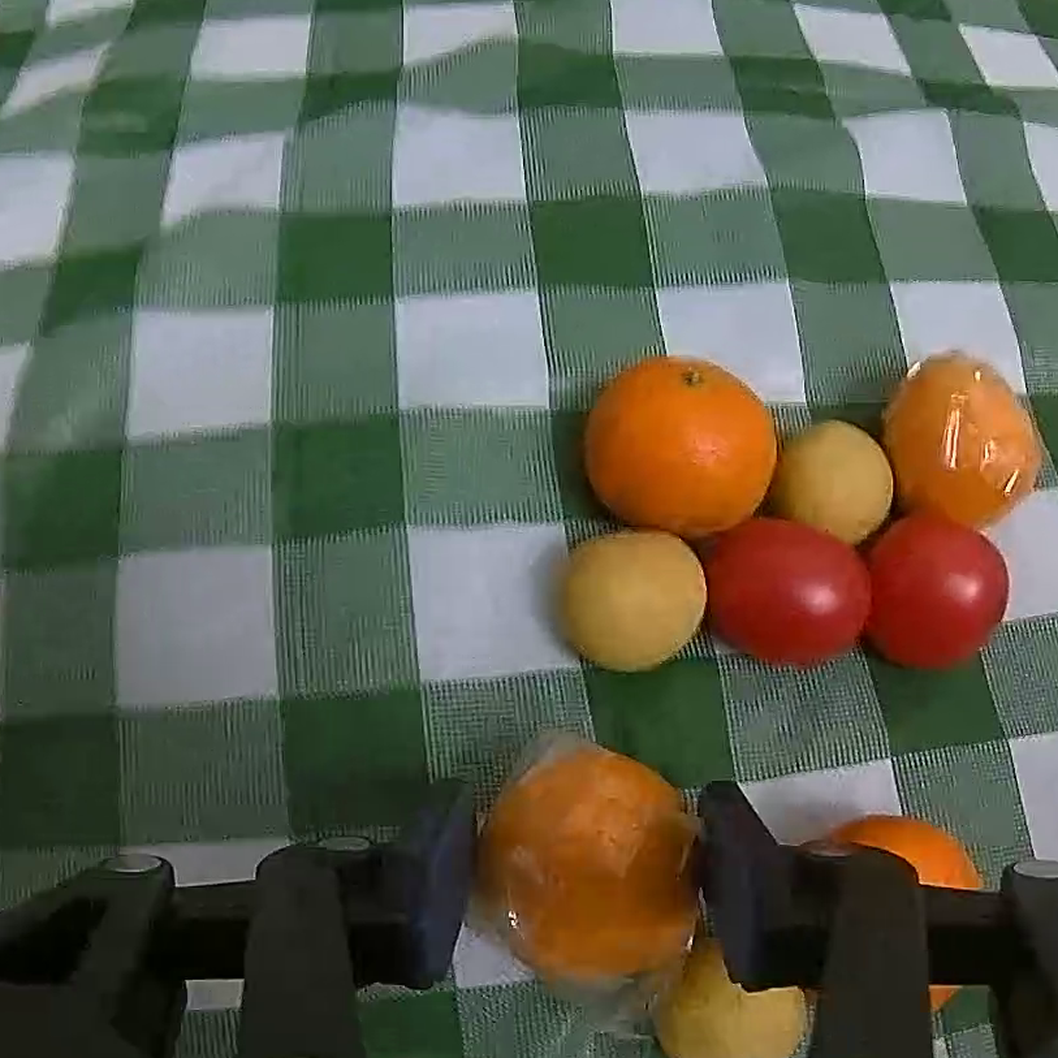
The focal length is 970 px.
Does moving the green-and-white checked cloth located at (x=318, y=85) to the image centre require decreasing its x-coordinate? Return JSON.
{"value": "no"}
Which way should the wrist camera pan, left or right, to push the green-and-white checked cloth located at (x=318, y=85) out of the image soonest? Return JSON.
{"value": "right"}
